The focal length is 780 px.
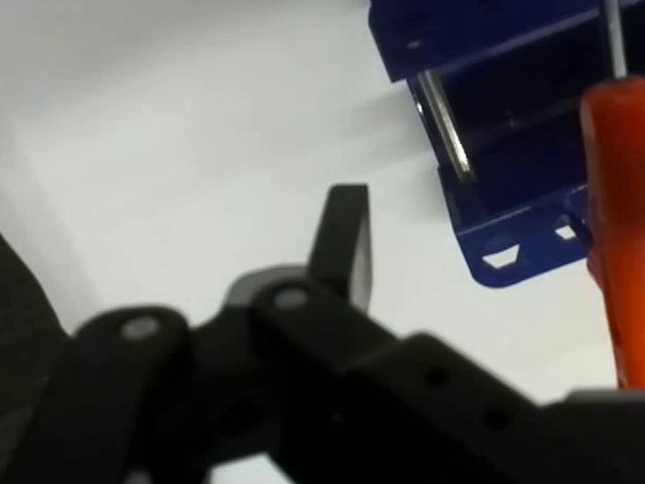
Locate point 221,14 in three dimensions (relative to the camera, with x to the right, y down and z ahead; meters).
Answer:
(-0.035, -0.080, 0.282)

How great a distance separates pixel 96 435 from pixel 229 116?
0.215 meters

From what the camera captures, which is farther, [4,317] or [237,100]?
[4,317]

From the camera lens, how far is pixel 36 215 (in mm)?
314

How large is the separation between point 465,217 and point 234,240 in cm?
10.0

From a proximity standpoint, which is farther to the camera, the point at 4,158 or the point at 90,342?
the point at 4,158

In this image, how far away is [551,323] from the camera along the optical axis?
31.2 centimetres

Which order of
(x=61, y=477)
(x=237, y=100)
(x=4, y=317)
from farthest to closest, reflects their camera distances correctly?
(x=4, y=317)
(x=237, y=100)
(x=61, y=477)

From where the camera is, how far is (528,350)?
31.7cm

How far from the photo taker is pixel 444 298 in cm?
31.2

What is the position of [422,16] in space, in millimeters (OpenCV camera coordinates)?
(28, -64, 217)

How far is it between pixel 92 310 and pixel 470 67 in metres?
0.174

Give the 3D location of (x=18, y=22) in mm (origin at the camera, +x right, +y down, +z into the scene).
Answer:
(-103, -76, 290)

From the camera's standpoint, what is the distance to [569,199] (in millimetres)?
236

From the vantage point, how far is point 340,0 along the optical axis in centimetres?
27.5

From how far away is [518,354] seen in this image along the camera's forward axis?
1.043 feet

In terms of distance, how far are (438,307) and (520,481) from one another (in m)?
0.243

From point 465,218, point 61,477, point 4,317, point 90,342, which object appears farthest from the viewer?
point 4,317

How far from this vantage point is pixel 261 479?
0.349m

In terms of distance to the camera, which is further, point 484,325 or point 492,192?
point 484,325

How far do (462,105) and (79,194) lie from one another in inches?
5.73

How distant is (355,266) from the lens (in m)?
0.126
